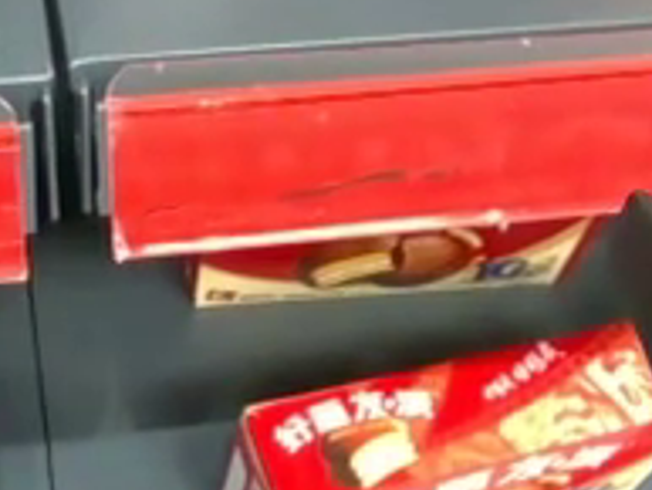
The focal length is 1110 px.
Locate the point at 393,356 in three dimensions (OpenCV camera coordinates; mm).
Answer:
(35, 64, 652)

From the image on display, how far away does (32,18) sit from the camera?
0.25 meters

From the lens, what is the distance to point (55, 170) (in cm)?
24.9

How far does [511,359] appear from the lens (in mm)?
550

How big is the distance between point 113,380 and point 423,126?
1.278ft

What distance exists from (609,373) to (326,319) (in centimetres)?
16.8

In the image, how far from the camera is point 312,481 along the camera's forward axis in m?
0.50

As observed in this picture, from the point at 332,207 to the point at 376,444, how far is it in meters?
0.27

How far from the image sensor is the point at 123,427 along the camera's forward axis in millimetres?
595

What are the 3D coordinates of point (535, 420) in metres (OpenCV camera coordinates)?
(0.093, 0.082, 0.537)

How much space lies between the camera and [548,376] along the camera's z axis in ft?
1.80

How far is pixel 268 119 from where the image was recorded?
0.820 ft

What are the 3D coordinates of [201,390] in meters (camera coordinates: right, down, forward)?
(-0.072, 0.082, 0.617)

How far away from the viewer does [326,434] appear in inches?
20.06

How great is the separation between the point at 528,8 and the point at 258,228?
0.08m

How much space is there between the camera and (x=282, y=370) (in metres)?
0.63

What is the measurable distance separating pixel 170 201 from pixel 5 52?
0.169 ft
